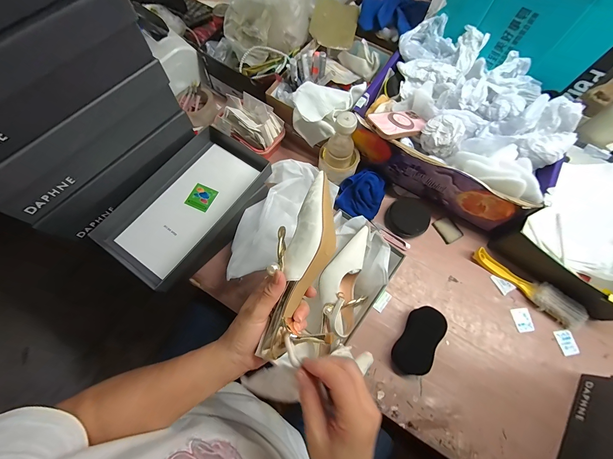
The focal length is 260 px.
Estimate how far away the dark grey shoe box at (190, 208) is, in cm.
52.1
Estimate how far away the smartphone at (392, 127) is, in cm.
55.5
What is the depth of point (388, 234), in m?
0.597
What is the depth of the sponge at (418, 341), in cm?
51.2
